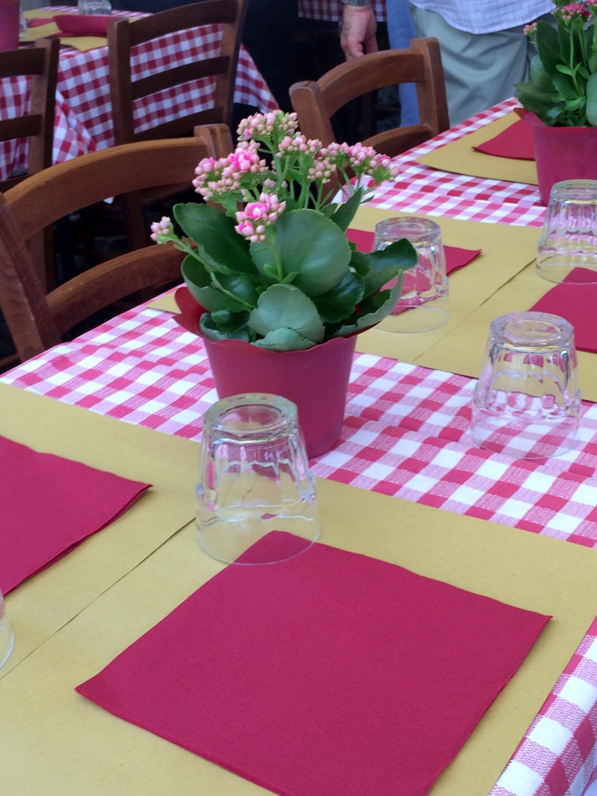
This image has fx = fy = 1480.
Prompt: is the pink ceramic flower pot located at <283, 376> more distant from the lens than the red paper napkin located at <452, 252>
Format: JSON
Response: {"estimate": false}

Prompt: What depth would a depth sensor at the camera report for the point at <214, 556>? Answer in centimetres. Format: JSON
Response: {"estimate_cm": 98.2}

Prompt: If you measured straight from the pink ceramic flower pot located at <283, 376> to the point at <130, 664> with a ruler, what would you get? Answer in centimetres. Format: JSON
Response: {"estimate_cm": 24.8}

Prompt: how far away is the point at <130, 664> from the camera in this shot
Answer in centimetres. Format: JSON
Response: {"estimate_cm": 90.1}

